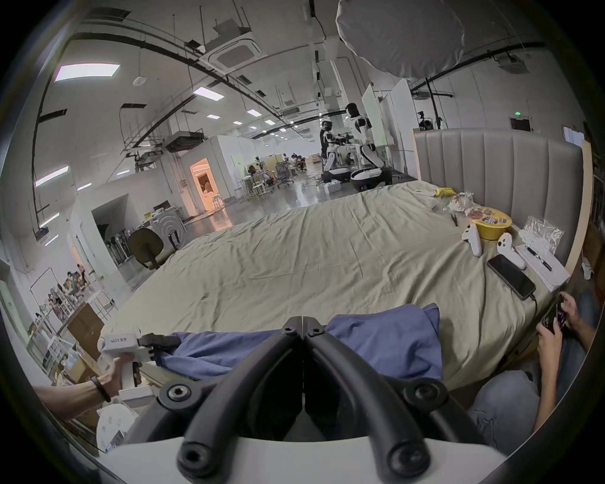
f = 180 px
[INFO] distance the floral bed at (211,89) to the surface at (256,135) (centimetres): not in the image
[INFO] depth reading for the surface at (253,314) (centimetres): 44
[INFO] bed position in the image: (327,262)
